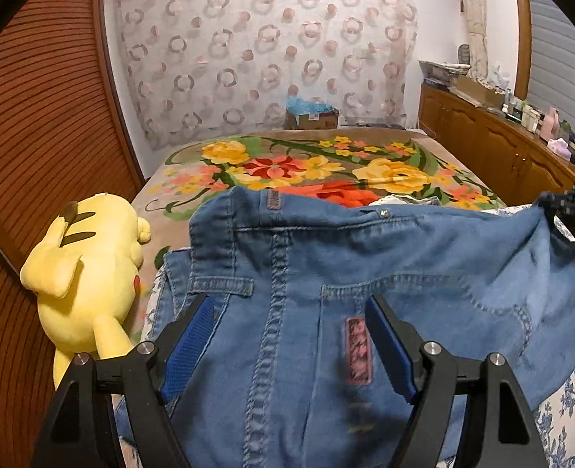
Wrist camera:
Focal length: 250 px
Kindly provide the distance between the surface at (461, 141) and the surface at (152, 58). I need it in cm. 234.4 cm
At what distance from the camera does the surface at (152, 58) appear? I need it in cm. 125.8 cm
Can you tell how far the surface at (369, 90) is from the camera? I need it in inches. 64.7 in
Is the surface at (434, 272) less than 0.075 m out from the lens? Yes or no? no
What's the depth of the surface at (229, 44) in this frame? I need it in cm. 132.0 cm
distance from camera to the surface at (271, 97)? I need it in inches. 64.7 in
